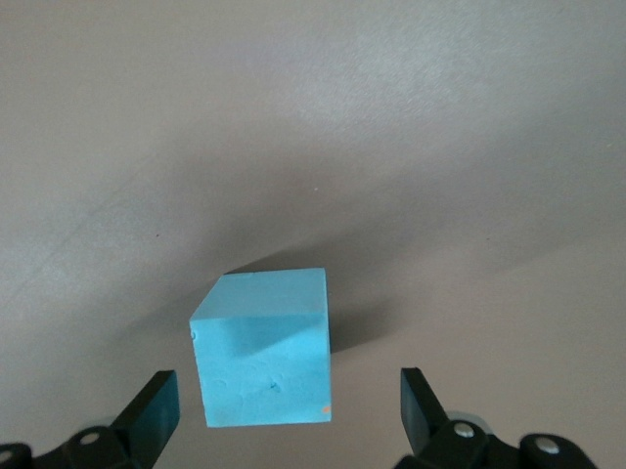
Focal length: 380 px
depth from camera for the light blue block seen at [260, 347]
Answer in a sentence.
The estimated depth of the light blue block seen at [260, 347] from the camera is 17.0 centimeters.
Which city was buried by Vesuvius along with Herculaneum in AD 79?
Pompeii was buried by the eruption of Vesuvius in AD 79.
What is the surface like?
Plain, smooth, greyish-beige
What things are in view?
A light blue block and two black gripper fingers
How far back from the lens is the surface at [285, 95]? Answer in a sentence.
Seen from the camera, the surface at [285, 95] lies at a depth of 20.1 centimeters.
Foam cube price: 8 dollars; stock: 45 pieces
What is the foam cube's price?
The foam cube's price is 8 dollars.
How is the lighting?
Dim and uneven, with soft shadows
